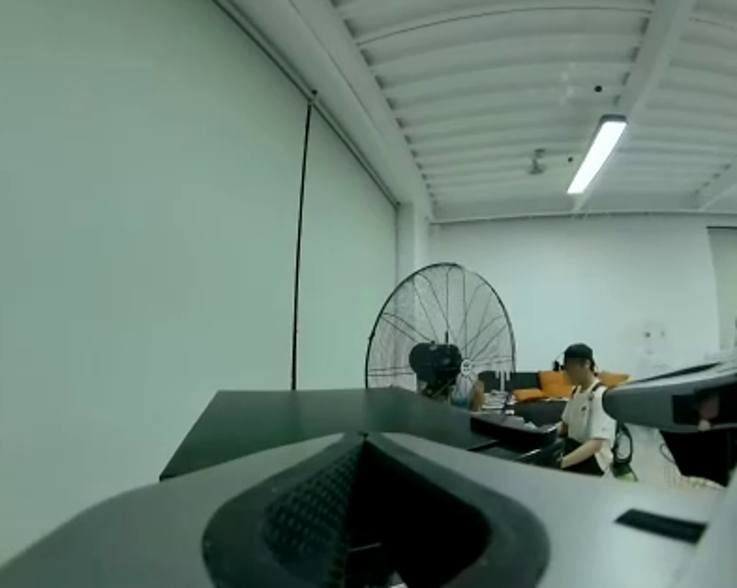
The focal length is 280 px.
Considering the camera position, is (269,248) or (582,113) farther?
(582,113)

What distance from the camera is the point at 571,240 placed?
10.439 ft

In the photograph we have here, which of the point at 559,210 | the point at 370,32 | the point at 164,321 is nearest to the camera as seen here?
the point at 164,321

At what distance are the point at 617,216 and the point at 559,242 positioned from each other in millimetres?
913

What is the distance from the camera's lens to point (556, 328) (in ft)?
10.273

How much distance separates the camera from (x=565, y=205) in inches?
123.08

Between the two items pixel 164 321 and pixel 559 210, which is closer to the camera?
pixel 164 321

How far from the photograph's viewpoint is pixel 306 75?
4.625 feet

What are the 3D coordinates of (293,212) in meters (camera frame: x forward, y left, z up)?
(1.389, 0.382, 0.418)

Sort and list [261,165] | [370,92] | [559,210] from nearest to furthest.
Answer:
[261,165]
[370,92]
[559,210]

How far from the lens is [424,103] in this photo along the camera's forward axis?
1977 mm

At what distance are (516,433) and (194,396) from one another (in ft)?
3.125

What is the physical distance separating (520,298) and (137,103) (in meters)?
3.826

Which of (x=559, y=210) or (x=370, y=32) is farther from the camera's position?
(x=559, y=210)

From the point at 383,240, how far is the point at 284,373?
69.18 inches

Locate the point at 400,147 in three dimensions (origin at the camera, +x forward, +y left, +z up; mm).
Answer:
(2375, -292, 1325)

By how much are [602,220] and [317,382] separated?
3930 millimetres

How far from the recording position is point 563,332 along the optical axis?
3.091 meters

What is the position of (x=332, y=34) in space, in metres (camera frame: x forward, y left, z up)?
(1.240, 0.188, 1.449)

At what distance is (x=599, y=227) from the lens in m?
3.050

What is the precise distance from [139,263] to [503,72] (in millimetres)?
2342

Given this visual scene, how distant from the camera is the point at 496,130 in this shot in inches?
86.11

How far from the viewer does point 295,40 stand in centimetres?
116.6
